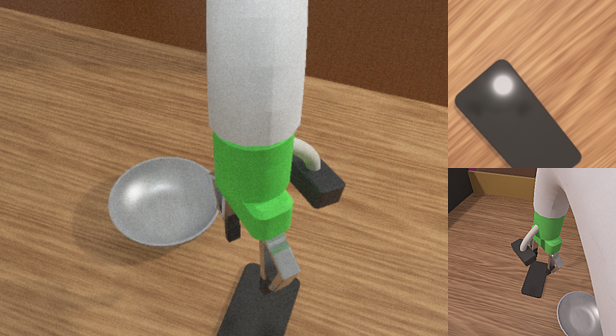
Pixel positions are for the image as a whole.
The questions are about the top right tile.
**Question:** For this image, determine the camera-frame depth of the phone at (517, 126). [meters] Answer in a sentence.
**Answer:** From where the picture was taken, the phone at (517, 126) is about 0.188 m away.

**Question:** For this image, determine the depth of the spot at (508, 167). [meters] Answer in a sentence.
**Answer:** From where the picture was taken, the spot at (508, 167) is about 0.197 m away.

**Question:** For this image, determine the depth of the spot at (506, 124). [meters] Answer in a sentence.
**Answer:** From where the picture was taken, the spot at (506, 124) is about 0.186 m away.

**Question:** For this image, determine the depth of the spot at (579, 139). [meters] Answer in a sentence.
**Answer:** From where the picture was taken, the spot at (579, 139) is about 0.211 m away.

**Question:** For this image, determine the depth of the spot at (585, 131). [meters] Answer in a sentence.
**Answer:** From where the picture was taken, the spot at (585, 131) is about 0.212 m away.

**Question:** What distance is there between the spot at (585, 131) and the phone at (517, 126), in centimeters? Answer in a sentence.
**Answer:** The distance of the spot at (585, 131) from the phone at (517, 126) is about 8.1 cm.

